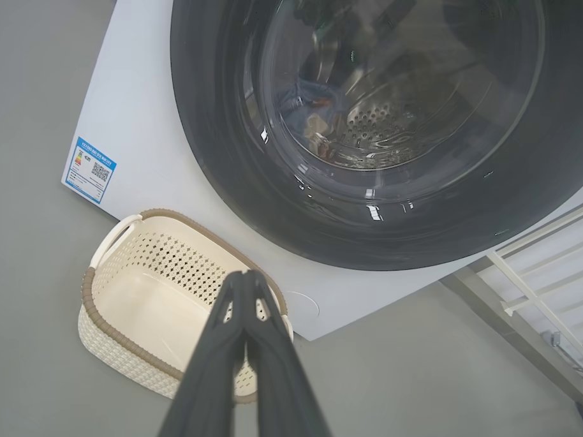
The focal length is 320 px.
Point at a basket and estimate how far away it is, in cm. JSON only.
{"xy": [159, 270], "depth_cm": 55.4}
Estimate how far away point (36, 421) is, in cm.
35.3
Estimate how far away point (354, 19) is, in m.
0.329
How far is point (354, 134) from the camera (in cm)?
40.6
